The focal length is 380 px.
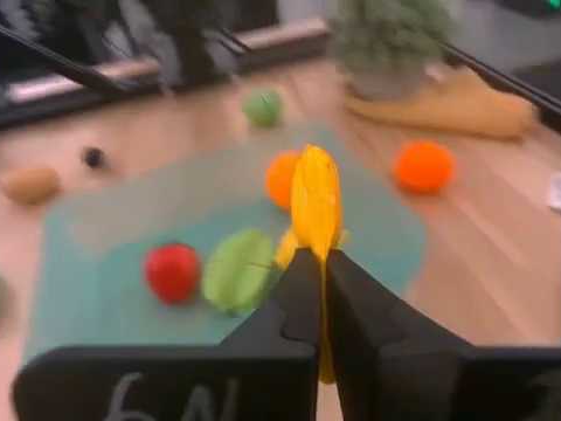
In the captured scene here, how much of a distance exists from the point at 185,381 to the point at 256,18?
2.482 metres

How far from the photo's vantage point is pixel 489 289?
28.0 centimetres

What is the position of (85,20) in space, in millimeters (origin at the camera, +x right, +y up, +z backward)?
(-203, 198, -393)

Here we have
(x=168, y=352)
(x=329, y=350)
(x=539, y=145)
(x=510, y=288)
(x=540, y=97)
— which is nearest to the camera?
(x=168, y=352)

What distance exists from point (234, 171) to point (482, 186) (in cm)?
26.0

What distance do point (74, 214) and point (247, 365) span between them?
0.441m

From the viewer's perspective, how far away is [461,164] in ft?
1.280

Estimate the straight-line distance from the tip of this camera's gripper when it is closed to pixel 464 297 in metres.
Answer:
0.215

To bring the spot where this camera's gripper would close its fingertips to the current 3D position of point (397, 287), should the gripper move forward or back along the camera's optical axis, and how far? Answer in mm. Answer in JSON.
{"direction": "forward", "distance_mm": 183}

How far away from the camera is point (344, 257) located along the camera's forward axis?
0.095 metres

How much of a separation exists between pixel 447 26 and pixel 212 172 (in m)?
0.308

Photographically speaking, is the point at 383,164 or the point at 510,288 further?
the point at 383,164

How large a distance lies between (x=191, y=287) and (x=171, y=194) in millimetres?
151

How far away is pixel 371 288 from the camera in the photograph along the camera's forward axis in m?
0.077

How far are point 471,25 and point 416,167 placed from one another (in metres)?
3.132

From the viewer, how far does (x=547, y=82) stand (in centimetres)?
206.7

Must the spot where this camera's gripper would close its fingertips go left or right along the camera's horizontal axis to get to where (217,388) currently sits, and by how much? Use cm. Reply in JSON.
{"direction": "left", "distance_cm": 1.8}

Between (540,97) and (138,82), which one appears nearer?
(540,97)

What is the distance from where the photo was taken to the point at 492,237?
0.317 meters

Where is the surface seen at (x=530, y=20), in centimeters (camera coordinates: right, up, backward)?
(186.9, 142.1, -274.6)

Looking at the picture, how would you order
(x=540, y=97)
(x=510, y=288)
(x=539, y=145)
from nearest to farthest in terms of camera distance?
(x=510, y=288) → (x=539, y=145) → (x=540, y=97)

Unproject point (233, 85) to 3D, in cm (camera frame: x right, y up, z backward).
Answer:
(-7.5, 19.9, -60.3)

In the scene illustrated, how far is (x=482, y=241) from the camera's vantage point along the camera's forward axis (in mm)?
315

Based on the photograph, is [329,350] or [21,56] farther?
[21,56]

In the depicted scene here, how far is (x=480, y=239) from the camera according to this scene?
317 millimetres

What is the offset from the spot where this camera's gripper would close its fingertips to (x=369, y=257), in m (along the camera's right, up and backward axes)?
(0.063, -0.022, -0.208)

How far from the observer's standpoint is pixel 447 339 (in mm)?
58
